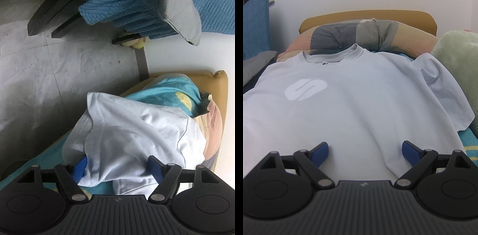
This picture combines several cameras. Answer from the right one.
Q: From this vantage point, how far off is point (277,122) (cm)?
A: 17.9 cm
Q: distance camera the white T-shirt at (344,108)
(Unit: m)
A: 0.195 m
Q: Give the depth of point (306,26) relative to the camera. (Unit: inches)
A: 23.6 in
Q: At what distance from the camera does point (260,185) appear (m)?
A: 0.046 m
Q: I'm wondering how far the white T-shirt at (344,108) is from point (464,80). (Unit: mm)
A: 198 mm
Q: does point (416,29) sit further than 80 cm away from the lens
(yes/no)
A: no
